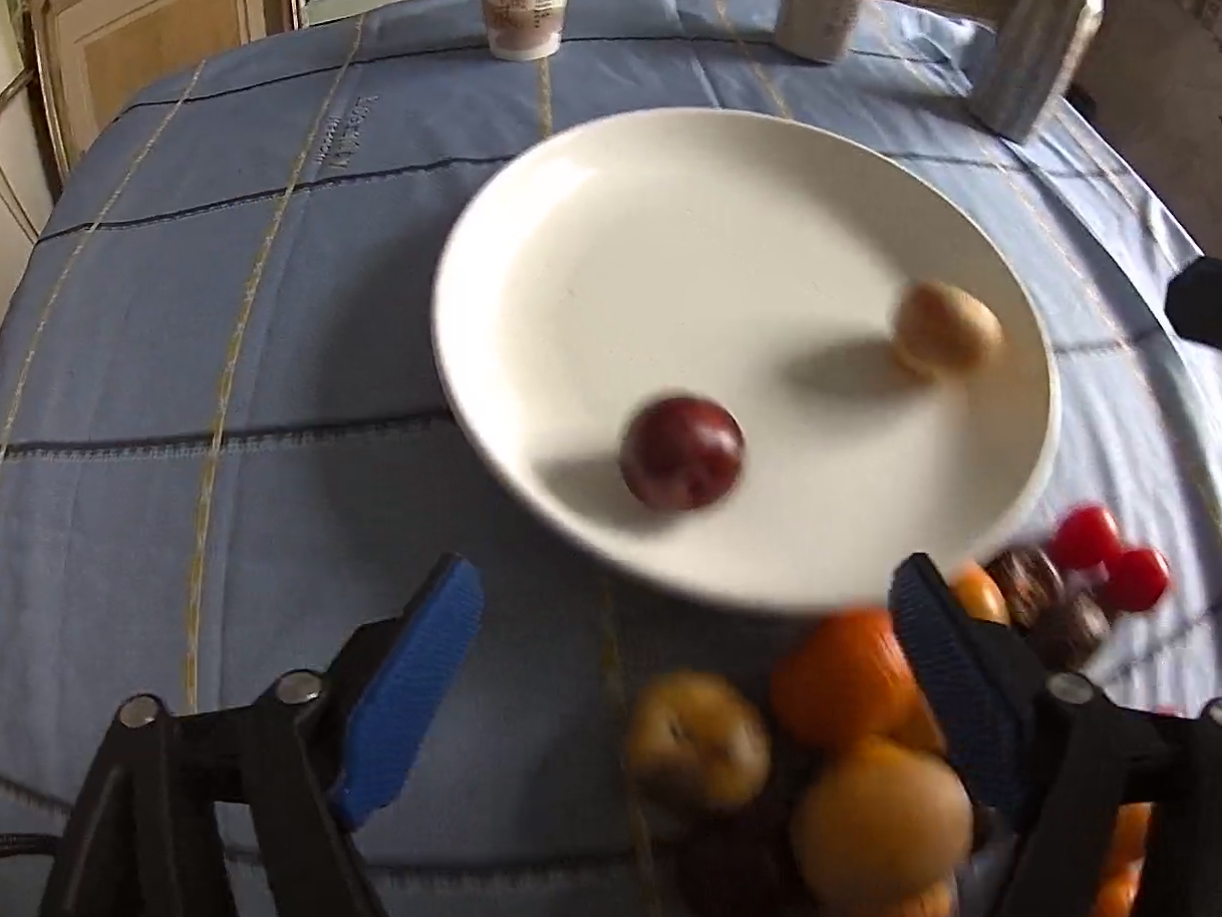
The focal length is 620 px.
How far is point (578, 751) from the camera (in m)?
0.169
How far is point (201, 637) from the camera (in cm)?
16.1
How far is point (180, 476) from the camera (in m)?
0.191
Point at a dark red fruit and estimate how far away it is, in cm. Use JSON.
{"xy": [683, 454], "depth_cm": 18.1}
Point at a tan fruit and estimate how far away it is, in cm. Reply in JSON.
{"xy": [944, 329], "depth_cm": 22.9}
